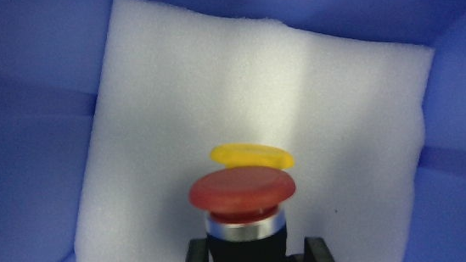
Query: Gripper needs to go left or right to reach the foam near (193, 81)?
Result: Confirmed: left.
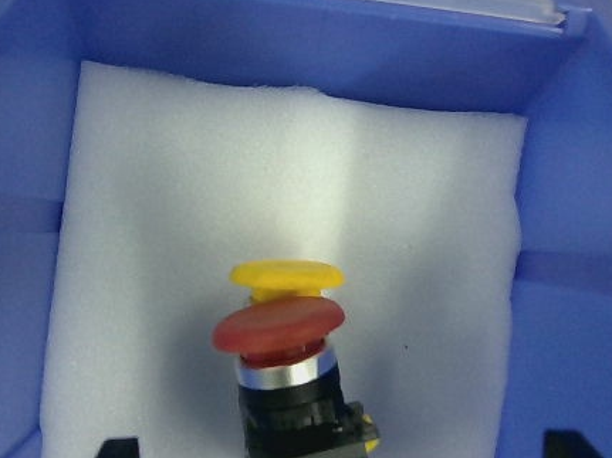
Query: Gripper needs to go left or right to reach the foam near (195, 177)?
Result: Confirmed: left.
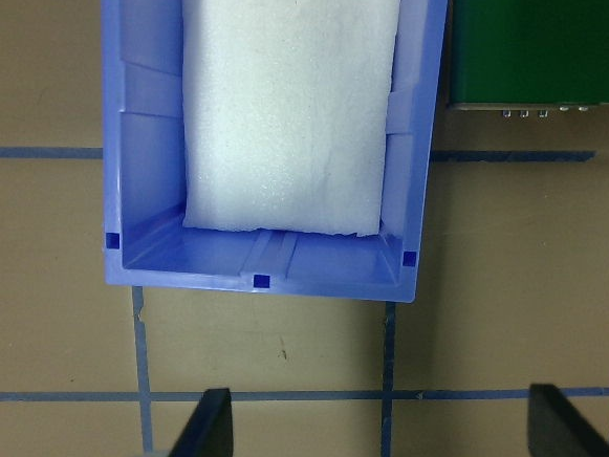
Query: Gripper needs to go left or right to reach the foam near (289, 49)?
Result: Confirmed: left.
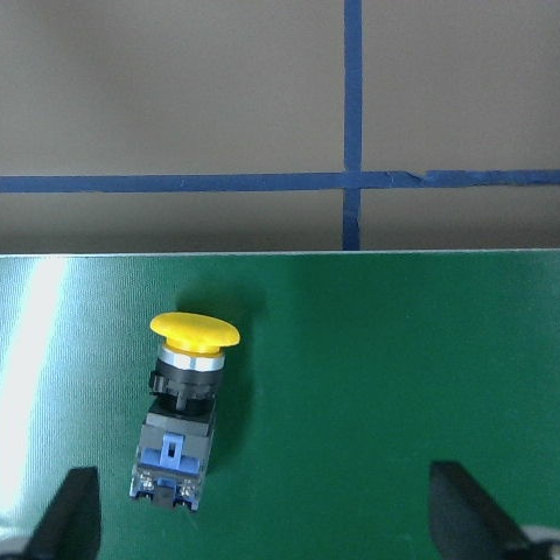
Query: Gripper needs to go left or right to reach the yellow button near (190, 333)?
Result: Confirmed: left.
